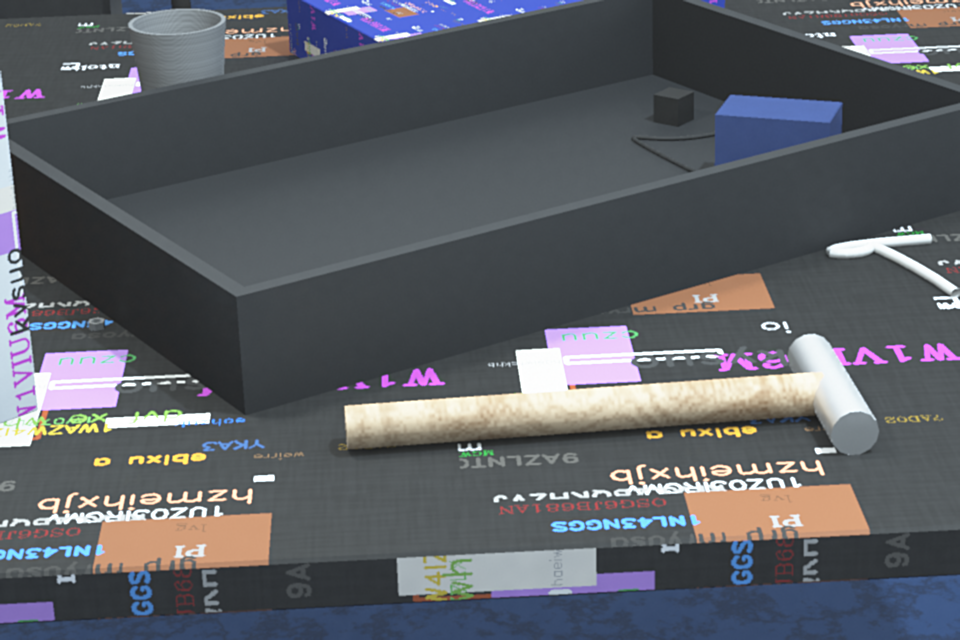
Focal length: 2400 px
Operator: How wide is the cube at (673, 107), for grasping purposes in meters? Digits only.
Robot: 0.03
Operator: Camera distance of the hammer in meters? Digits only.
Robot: 1.35
